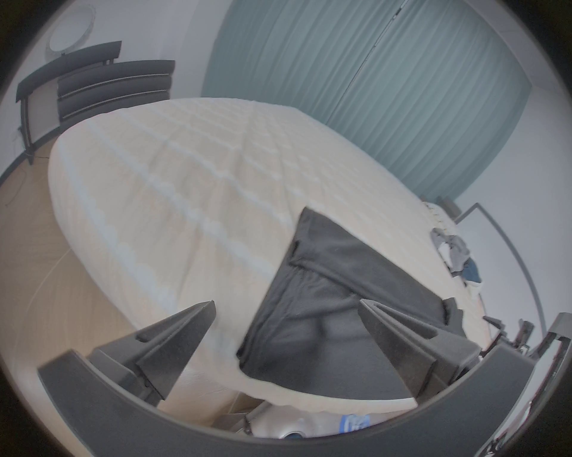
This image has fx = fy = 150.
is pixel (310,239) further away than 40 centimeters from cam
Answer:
no
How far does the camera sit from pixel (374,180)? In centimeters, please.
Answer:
Somewhere near 57.8 centimeters.
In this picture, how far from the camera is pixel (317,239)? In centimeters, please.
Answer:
I'd say 19.3 centimeters.
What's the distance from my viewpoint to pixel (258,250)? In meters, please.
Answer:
Approximately 0.155 meters.
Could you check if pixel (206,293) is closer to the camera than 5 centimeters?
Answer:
no
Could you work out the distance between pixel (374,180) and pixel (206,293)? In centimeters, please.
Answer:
That's roughly 69.0 centimeters.
